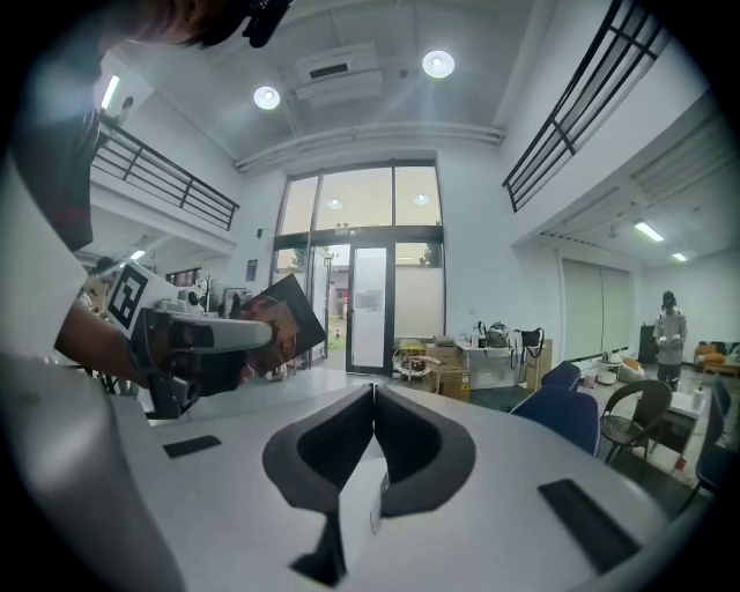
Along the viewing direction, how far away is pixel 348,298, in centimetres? It's roughly 346.3 cm from the lens.
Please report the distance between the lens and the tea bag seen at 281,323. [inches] 6.3 in, roughly.
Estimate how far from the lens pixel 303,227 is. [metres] Roughly 3.707 m from the viewpoint.
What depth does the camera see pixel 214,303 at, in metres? The camera is 3.135 m from pixel 214,303.
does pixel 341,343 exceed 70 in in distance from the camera Yes
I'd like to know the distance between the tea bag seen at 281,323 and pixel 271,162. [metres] Around 5.426 m.
